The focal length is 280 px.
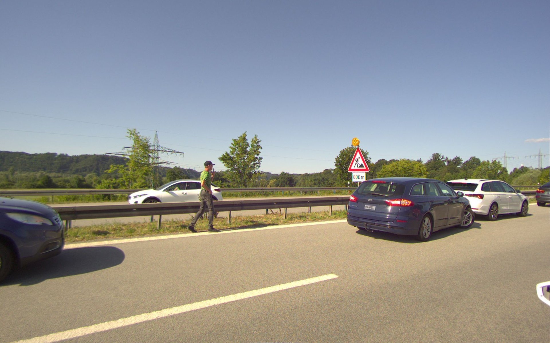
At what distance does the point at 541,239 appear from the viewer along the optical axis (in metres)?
6.76

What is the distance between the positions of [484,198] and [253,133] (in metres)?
23.1

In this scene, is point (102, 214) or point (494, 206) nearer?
point (102, 214)

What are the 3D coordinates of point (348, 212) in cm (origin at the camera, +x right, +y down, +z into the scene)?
(181, 96, 713)

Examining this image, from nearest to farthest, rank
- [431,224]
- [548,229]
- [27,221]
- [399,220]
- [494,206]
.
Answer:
[27,221] → [399,220] → [431,224] → [548,229] → [494,206]

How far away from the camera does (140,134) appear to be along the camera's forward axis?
914 inches

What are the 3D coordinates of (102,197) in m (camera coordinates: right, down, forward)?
(-12.43, 1.66, 20.06)

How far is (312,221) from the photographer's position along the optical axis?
8.74 metres

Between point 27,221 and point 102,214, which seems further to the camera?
point 102,214

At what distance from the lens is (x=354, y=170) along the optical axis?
40.4 feet

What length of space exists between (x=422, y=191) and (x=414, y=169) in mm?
44177

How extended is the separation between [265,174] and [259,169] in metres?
1.14

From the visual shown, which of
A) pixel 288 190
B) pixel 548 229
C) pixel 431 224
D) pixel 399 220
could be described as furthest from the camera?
pixel 288 190

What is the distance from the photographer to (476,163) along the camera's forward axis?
6524 cm

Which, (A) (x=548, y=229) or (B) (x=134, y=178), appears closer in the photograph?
(A) (x=548, y=229)

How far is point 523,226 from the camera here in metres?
8.70

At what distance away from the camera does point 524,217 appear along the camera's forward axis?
10.5m

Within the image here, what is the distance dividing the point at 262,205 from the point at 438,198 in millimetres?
4849

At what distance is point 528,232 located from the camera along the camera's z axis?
25.0ft

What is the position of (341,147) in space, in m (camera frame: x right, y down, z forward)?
(10.07, -3.86, 44.25)

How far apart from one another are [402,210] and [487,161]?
75.3m

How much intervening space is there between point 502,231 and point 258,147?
79.5 ft

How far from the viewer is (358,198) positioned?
279 inches
